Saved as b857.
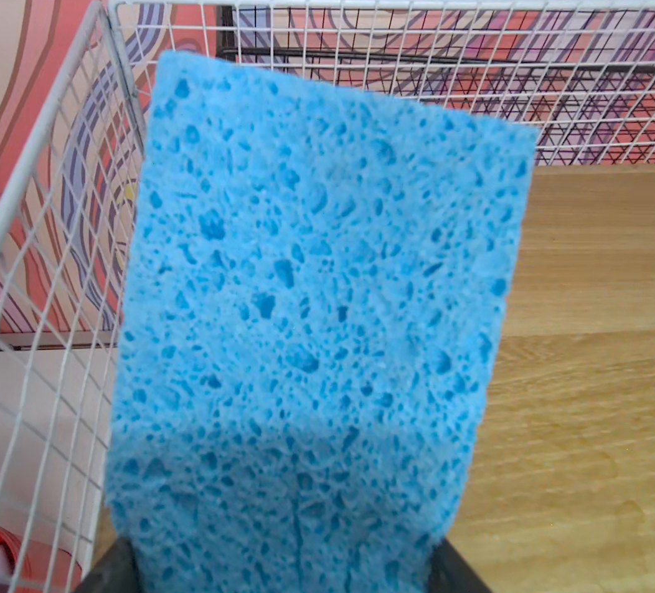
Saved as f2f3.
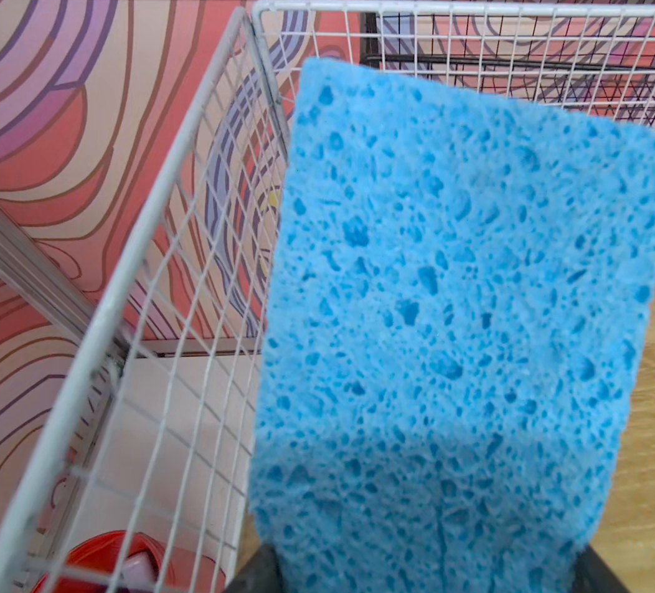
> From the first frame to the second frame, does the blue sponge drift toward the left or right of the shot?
Right
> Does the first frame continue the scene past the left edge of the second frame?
No
